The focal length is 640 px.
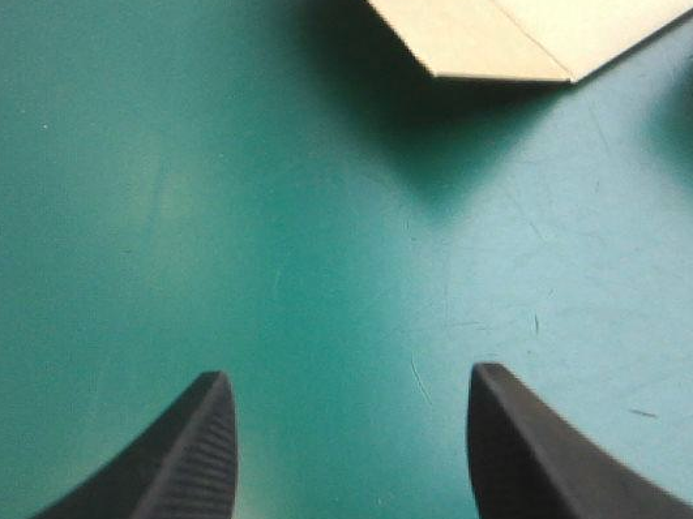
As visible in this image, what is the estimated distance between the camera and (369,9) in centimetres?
34.8

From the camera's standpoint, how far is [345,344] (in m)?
0.281

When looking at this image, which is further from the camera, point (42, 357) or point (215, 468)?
point (42, 357)

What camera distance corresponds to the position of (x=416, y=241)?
0.964ft

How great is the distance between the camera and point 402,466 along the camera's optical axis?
0.853 feet

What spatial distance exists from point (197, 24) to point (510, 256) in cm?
21.9

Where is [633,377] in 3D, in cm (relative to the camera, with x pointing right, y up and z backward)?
(11.4, -4.7, -25.9)

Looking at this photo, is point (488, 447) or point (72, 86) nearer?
point (488, 447)

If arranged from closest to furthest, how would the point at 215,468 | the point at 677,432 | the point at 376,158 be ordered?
1. the point at 215,468
2. the point at 677,432
3. the point at 376,158

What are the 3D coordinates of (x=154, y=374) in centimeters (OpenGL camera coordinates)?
(-8.5, -5.2, -28.9)

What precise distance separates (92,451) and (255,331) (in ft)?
0.280

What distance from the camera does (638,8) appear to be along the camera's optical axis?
0.321 meters

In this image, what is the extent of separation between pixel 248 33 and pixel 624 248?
0.735 feet

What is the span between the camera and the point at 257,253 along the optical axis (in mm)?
304

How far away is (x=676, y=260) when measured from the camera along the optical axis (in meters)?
0.273

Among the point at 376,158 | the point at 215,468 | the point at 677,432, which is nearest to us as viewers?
the point at 215,468

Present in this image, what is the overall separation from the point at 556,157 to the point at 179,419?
24.6 centimetres

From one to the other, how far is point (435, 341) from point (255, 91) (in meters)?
0.163

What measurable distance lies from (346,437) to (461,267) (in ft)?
0.289

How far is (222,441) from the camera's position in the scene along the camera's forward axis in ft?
0.357

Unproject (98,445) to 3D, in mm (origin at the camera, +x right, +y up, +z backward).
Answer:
(-107, -80, -281)

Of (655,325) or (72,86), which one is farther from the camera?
(72,86)

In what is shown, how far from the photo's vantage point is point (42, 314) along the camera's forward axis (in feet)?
1.012
